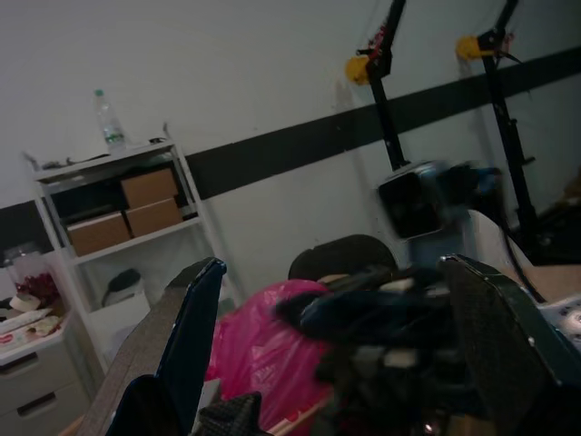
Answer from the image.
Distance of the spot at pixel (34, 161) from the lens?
Roughly 1.196 m

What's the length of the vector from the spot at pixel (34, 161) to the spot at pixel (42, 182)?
Roughly 0.106 m

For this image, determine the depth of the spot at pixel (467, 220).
Roughly 0.228 m

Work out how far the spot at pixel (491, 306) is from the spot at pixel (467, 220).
Roughly 0.158 m

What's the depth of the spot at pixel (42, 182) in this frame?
Roughly 1.148 m

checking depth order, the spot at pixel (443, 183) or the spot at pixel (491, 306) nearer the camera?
The spot at pixel (491, 306)

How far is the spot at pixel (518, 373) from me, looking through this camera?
Roughly 0.075 m

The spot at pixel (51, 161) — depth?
Roughly 1.216 m

